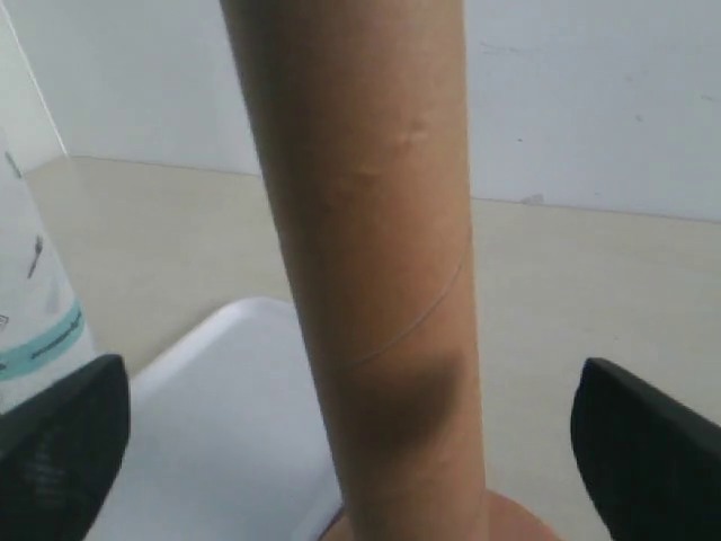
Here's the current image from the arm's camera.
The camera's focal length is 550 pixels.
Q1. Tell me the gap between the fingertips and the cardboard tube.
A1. approximately 6.4 cm

